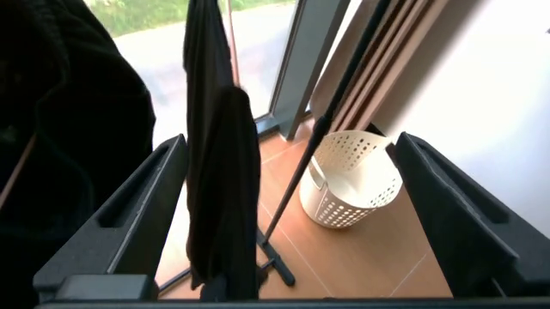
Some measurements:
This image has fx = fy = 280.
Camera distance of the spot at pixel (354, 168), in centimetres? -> 142.1 cm
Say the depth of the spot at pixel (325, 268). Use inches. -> 48.2 in
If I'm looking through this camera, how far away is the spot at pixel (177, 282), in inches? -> 41.7 in
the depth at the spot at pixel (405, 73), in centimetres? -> 135.6 cm
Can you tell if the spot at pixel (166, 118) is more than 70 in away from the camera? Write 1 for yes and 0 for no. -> 0
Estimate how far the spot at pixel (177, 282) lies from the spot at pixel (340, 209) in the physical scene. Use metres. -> 0.697 m
